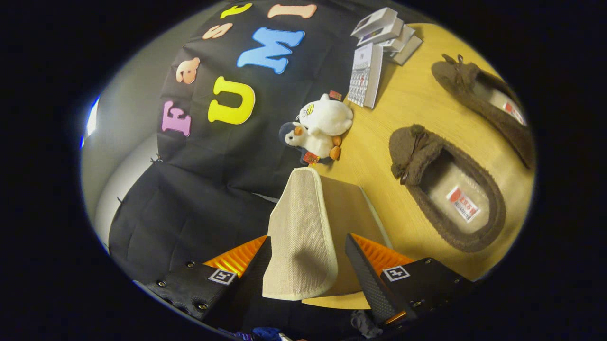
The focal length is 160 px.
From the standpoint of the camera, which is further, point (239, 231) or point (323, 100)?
point (239, 231)

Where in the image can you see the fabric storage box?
[348, 208]

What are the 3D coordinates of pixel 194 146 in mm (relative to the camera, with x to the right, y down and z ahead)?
(-814, -245, 876)

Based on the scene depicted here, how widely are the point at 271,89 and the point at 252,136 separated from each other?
340mm

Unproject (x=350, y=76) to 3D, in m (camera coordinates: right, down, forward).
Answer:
(0.218, -0.599, 0.625)

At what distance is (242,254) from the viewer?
0.334 ft

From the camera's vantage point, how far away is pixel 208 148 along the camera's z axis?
899mm

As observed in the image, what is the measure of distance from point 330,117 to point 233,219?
88.7 cm

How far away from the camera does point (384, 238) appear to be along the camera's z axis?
0.24 metres

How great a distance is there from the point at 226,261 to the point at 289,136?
48.4 centimetres

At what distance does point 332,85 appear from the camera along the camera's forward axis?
672 millimetres

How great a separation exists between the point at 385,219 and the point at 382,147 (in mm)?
191

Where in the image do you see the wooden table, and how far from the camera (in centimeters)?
(398, 104), 29.1 centimeters

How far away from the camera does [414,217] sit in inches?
8.23

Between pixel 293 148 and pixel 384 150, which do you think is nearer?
pixel 384 150

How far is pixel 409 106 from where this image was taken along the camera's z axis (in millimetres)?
258

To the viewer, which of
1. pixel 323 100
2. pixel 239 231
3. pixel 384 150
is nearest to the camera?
pixel 384 150

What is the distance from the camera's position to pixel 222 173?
102.6cm

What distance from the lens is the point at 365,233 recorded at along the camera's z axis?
235mm
